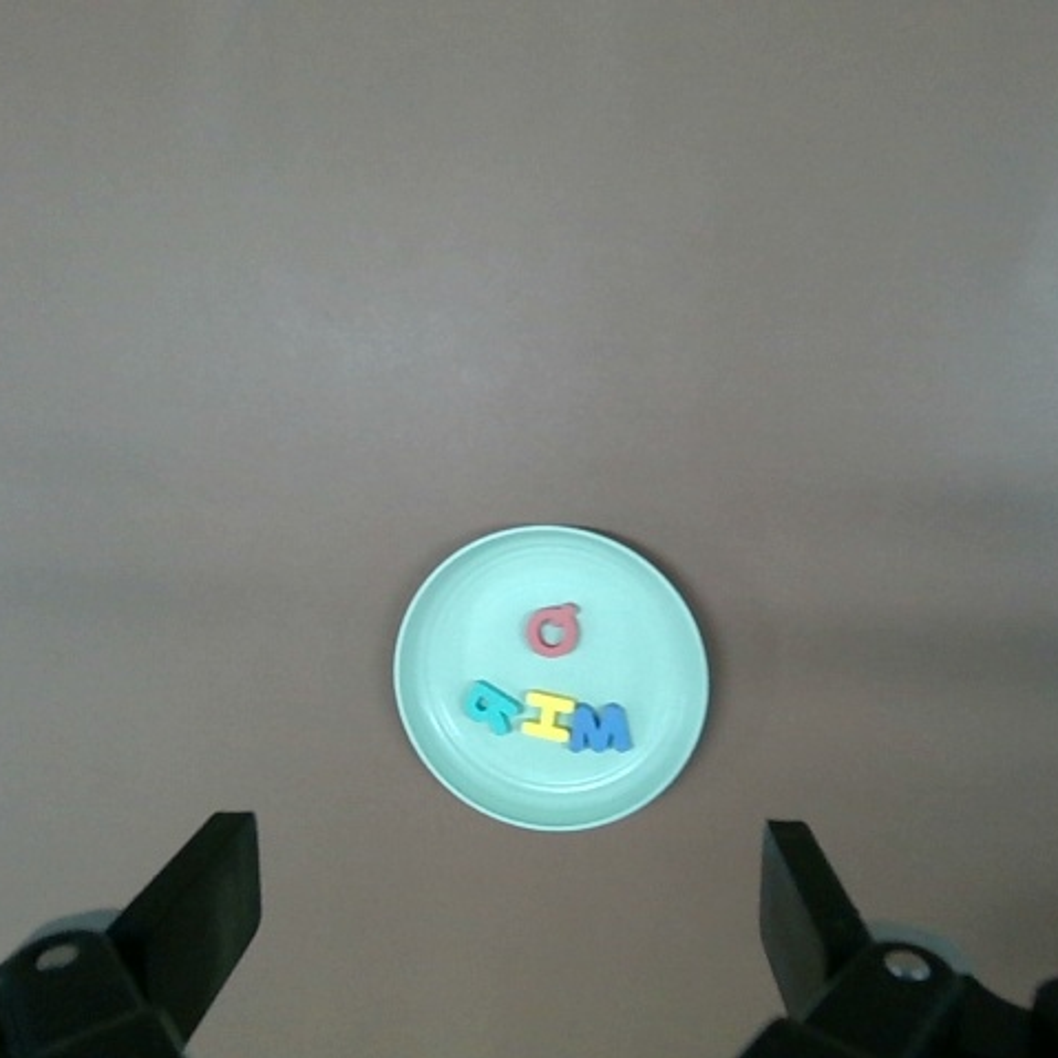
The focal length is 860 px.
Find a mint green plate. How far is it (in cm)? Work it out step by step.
Position in the image: (639, 657)
Edges: (394, 678), (707, 678)
Span in pixels = 707 - 394 = 313 px
Actual span: about 20.0 cm
Distance = focal length * actual span / span in pixels = 860 * 20.0 / 313 = 55.0 cm
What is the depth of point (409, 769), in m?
0.587
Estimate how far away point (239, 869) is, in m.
0.142
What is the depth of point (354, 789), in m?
0.595
